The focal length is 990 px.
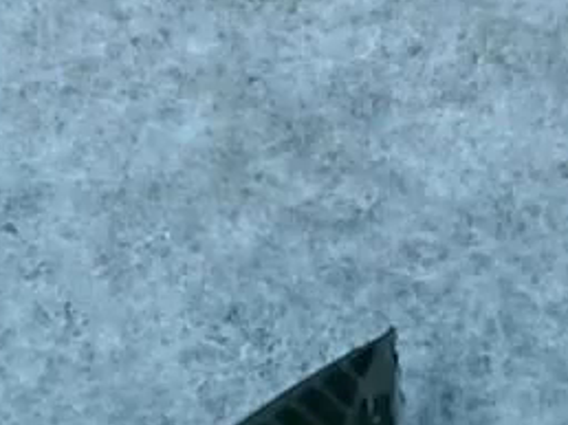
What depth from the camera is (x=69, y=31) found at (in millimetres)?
158

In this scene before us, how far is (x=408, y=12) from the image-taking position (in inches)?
5.59

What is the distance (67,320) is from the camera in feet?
0.52

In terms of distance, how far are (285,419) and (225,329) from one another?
1.24 inches

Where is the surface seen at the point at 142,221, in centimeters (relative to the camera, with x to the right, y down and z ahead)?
(-2.1, 0.1, 15.4)

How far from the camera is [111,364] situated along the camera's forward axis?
156 millimetres

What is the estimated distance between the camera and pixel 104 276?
15.6 cm

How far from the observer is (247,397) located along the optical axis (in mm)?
149

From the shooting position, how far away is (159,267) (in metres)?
0.15

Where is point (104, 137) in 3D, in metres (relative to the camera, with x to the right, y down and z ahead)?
(-0.027, -0.011, 0.156)

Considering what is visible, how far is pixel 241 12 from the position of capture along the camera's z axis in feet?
0.49

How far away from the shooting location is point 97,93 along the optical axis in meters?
0.16

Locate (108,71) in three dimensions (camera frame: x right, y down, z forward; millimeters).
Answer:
(-26, -21, 156)

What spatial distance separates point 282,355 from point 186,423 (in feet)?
0.06
